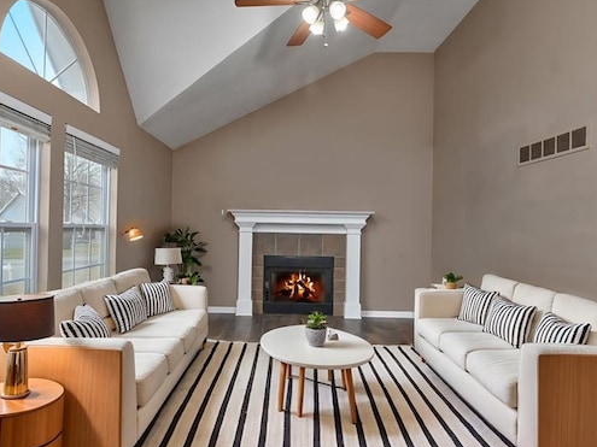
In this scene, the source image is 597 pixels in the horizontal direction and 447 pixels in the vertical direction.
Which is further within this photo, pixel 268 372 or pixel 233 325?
pixel 233 325

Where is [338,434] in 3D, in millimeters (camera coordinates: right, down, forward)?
(247, 1351, 2382)

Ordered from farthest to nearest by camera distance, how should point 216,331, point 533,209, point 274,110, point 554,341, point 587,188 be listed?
point 274,110 > point 216,331 > point 533,209 > point 587,188 > point 554,341

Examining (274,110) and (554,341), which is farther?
(274,110)

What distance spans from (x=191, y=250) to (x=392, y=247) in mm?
3049

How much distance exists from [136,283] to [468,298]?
3262 millimetres

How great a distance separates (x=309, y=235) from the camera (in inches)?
222

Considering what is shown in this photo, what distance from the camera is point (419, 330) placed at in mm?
3756

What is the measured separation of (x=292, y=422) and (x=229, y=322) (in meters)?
2.71

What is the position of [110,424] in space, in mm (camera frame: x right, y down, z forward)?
(-972, 1038, 1825)

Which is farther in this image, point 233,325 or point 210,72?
point 233,325

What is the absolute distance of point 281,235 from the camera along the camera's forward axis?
562cm

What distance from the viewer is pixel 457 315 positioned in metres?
3.86

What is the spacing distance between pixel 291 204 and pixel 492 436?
3.88 meters

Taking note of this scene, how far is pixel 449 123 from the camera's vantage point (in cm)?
528

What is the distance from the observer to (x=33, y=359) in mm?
1890

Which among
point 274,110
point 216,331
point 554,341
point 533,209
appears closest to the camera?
point 554,341

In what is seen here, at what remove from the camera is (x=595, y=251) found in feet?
9.47

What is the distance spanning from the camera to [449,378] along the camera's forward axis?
307 centimetres

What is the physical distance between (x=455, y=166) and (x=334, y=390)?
11.4 feet

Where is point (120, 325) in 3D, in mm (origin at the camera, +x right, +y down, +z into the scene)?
(-1439, 825, 2857)

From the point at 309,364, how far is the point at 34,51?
307cm

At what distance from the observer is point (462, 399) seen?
2952mm
